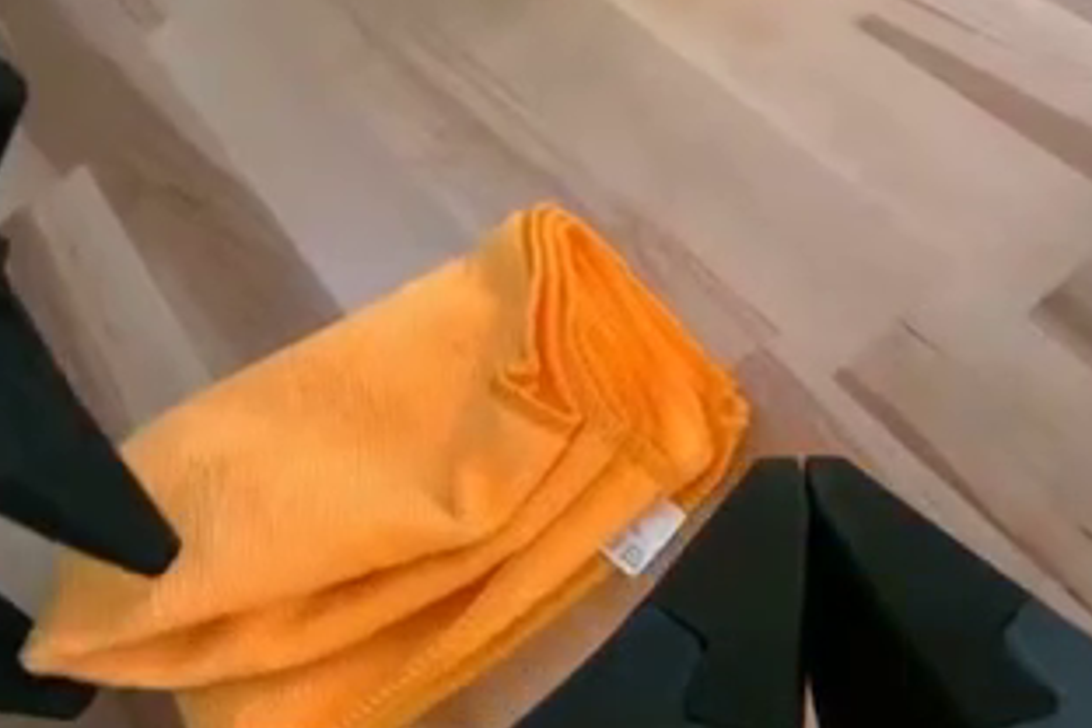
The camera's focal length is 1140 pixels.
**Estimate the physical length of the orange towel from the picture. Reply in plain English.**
Approximately 15.5 cm.

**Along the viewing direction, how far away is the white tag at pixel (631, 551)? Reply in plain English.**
It's about 27.9 cm away.

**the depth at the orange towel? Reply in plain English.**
27.1 cm.

